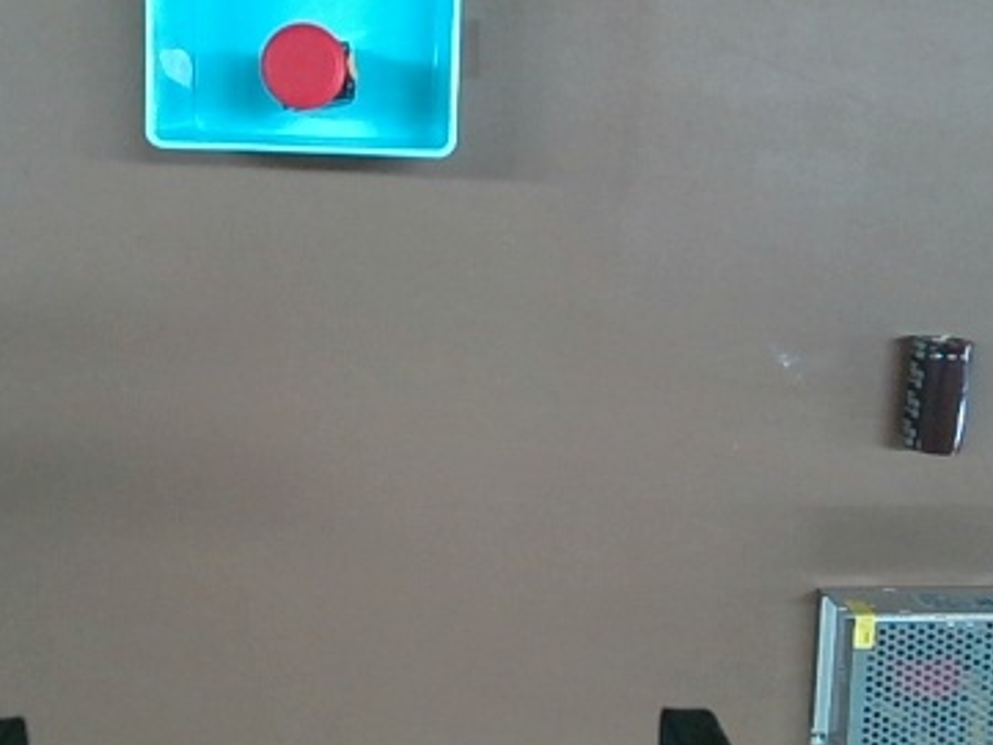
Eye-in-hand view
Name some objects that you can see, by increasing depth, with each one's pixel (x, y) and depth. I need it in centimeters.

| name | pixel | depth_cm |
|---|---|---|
| red round cap | [306, 67] | 47.8 |
| black cylindrical capacitor | [933, 408] | 56.4 |

